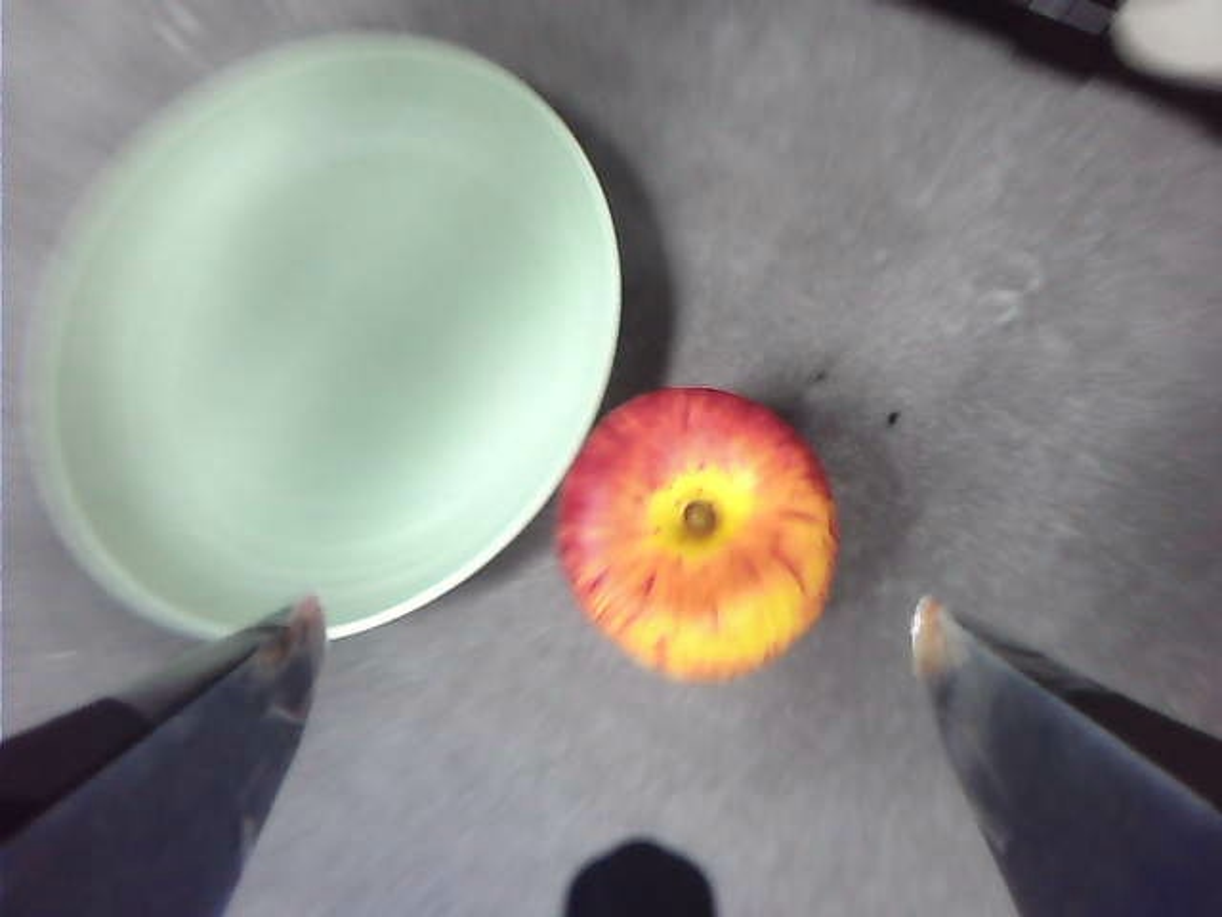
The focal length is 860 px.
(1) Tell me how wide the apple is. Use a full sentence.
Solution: A grasp on the apple requires a jaw opening of about 6.4 cm.
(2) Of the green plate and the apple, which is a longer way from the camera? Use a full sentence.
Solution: Measured from the camera, the farther of the green plate and the apple is the green plate.
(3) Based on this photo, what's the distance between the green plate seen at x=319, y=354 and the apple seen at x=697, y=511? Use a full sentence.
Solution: As the crow flies, the green plate seen at x=319, y=354 to the apple seen at x=697, y=511 is 16.6 cm.
